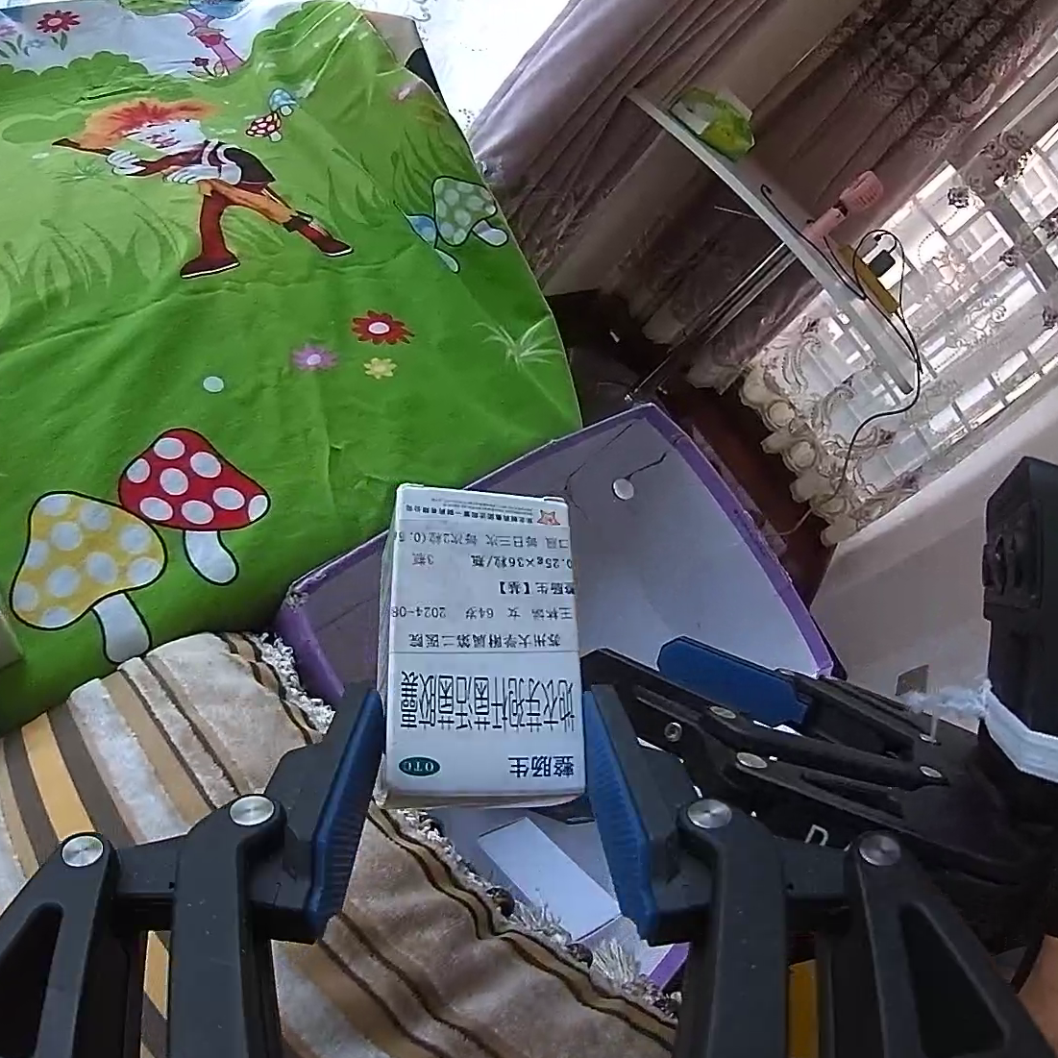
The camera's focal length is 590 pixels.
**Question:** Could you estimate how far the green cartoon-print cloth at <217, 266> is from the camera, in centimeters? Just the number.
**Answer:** 28.5

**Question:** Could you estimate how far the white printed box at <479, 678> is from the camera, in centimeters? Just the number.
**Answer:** 11.5

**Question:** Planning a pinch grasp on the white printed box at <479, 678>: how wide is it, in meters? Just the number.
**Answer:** 0.041

